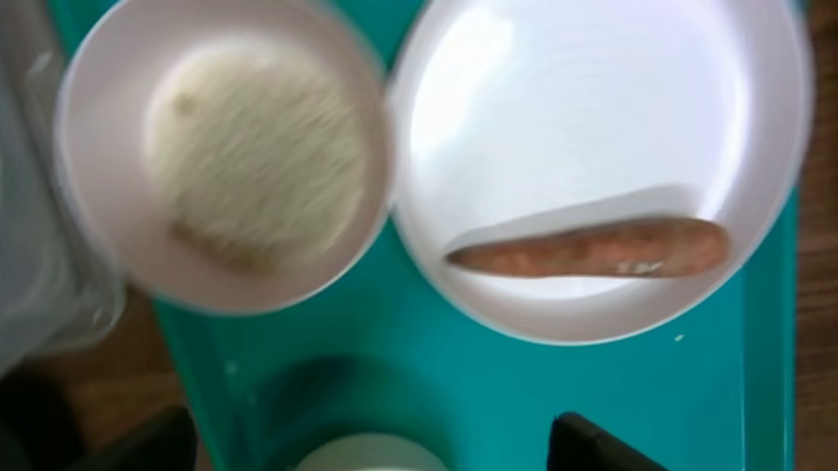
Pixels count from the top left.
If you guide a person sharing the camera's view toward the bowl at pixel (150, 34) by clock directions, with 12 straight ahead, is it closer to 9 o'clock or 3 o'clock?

9 o'clock.

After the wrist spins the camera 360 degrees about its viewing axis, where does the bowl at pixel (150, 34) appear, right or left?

Left.

